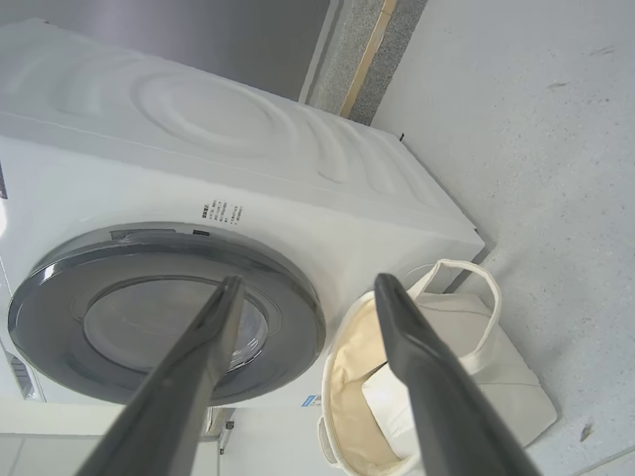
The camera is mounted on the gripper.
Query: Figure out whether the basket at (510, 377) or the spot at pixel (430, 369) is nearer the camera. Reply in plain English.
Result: The spot at pixel (430, 369) is the nearer one.
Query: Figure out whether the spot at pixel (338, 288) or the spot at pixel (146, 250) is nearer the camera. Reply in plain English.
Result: The spot at pixel (146, 250) is the nearer one.
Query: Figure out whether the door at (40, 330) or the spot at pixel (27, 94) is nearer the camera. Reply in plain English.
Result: The spot at pixel (27, 94) is the nearer one.
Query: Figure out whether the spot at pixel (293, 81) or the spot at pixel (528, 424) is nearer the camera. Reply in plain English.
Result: The spot at pixel (528, 424) is the nearer one.
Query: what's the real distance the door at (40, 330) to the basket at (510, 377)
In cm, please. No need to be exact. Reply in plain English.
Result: ~67 cm
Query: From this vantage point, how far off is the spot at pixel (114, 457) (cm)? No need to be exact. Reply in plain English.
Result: The camera is 5 cm from the spot at pixel (114, 457).
